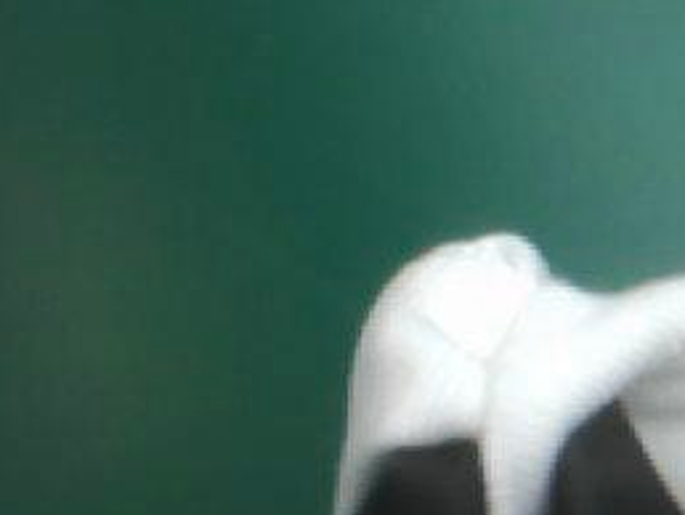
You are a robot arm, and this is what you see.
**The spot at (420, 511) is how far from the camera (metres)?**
0.095 m

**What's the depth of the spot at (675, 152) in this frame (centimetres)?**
36.3 cm

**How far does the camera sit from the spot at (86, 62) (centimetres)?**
44.9 cm

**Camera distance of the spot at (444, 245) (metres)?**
0.380 m

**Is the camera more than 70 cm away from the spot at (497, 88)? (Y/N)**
N

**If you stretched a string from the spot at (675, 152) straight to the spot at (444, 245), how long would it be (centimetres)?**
7.2 cm

